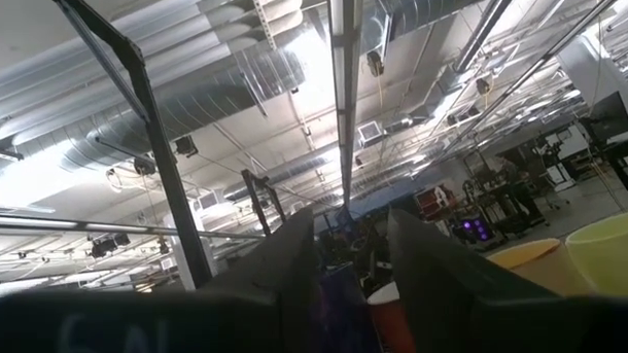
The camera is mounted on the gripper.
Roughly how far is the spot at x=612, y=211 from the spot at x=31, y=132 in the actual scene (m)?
About 5.066 metres.
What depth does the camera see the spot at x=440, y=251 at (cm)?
Its depth is about 7.7 centimetres.
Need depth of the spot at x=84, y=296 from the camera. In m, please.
That's 0.035 metres.
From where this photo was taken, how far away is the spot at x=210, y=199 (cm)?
Roughly 431.0 centimetres.
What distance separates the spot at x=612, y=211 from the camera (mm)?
Close to 3361 millimetres.
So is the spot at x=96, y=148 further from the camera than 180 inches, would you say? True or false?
False.
